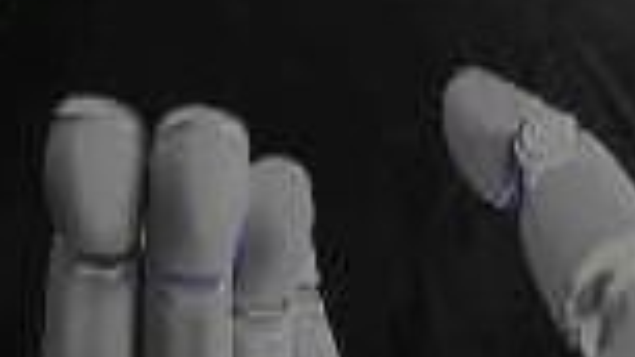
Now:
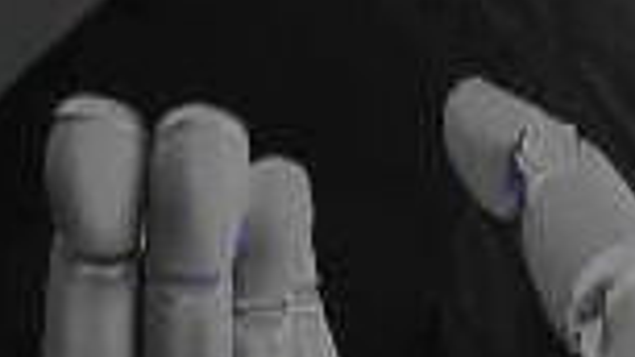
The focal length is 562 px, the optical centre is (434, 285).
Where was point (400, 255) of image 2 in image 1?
[387, 225]
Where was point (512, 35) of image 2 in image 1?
[507, 8]
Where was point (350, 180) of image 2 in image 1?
[337, 147]
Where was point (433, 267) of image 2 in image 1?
[421, 240]
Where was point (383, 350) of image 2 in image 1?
[368, 322]
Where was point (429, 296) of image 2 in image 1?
[416, 269]
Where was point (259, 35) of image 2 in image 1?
out of view
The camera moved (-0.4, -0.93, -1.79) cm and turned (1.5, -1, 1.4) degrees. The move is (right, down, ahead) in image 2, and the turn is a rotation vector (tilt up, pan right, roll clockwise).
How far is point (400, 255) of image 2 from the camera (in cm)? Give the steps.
In image 1: (387, 225)
Lens distortion: too large to triangulate
Estimated depth ≈ 70.4 cm
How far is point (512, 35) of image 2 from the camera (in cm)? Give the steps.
In image 1: (507, 8)
Lens distortion: too large to triangulate
Estimated depth ≈ 92.8 cm
